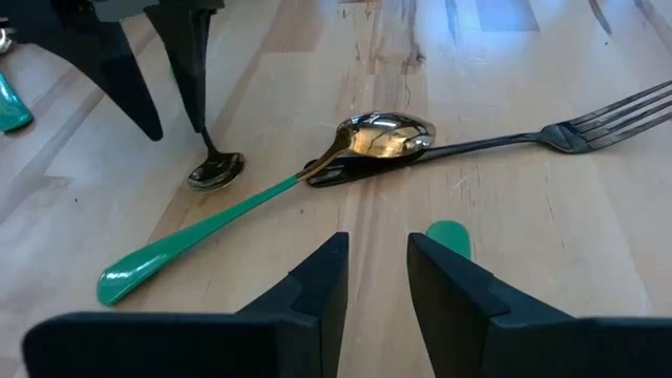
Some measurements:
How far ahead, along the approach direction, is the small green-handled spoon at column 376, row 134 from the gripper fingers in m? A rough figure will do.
about 0.09 m

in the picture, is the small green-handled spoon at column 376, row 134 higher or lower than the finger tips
higher

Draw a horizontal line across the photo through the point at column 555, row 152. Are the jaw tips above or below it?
below

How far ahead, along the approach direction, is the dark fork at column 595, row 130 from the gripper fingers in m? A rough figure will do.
about 0.10 m

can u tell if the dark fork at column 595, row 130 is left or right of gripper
right

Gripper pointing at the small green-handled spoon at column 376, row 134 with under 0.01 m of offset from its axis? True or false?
false

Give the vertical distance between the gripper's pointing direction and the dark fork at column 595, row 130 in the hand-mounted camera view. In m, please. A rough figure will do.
up by 0.02 m

